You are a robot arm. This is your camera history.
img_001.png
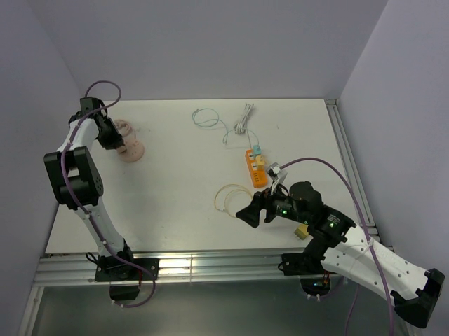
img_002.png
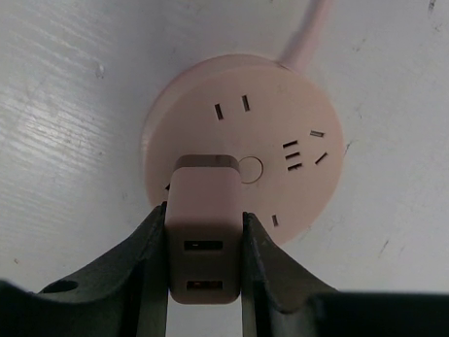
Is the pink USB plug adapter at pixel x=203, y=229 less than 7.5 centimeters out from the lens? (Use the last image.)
No
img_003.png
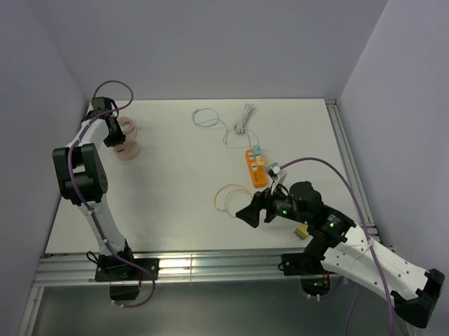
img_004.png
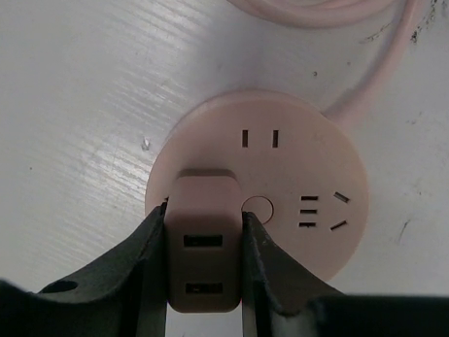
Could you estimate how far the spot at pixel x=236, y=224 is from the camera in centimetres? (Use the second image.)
12.3 centimeters
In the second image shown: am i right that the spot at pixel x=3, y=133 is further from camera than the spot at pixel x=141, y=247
Yes
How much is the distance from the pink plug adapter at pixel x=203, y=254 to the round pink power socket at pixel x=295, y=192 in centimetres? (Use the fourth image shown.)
5.2 centimeters
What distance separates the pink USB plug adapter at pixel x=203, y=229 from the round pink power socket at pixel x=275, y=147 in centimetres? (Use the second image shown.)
6.4 centimeters
